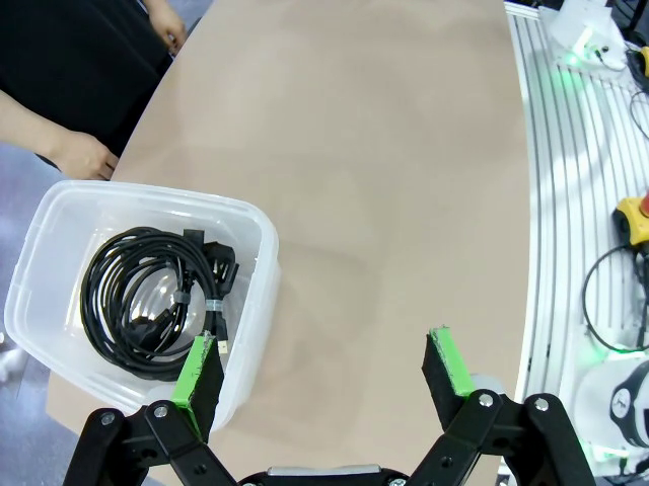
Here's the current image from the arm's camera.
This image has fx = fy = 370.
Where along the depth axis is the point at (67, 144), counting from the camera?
526 millimetres
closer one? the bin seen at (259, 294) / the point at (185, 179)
The bin seen at (259, 294)
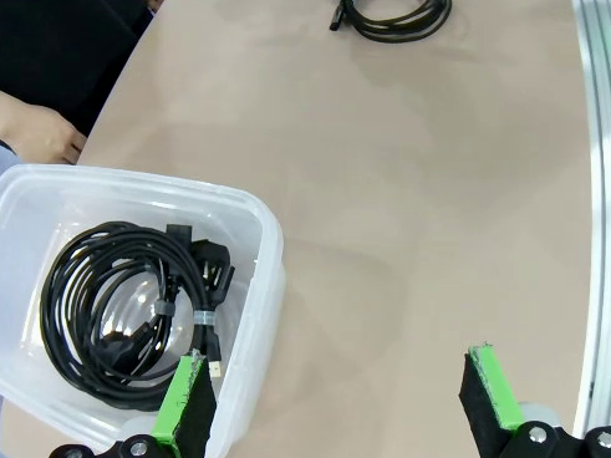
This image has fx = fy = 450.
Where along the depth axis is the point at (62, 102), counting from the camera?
635 millimetres
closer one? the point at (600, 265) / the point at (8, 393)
The point at (8, 393)
